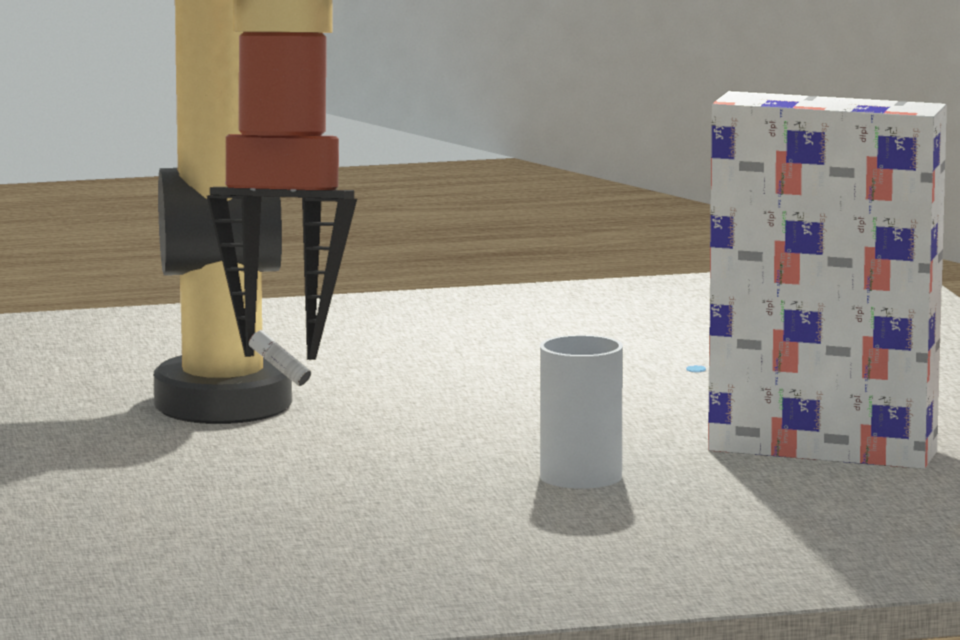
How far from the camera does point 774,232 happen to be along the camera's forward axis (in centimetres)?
313.4

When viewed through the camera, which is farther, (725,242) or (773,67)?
(773,67)

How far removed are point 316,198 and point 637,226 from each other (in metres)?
4.53

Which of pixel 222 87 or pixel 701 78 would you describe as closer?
pixel 222 87

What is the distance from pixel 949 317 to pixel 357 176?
162.08 inches

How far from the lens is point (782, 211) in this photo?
10.261 feet

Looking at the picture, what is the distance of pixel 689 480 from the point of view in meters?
3.12

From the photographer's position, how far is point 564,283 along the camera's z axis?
375.1 cm

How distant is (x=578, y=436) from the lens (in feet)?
10.12

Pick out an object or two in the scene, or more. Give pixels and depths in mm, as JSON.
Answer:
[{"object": "battery", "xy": [280, 358], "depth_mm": 2755}]

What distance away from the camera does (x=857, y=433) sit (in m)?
3.15

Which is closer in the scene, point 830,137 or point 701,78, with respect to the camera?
point 830,137

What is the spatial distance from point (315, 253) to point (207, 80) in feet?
1.65

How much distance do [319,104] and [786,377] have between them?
0.59 metres

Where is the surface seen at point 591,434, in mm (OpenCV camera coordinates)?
(89, 91, 3086)

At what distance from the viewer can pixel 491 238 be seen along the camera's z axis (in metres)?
7.15

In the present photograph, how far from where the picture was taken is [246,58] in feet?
8.96

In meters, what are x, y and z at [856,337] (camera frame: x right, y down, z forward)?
(0.305, 0.014, 3.134)
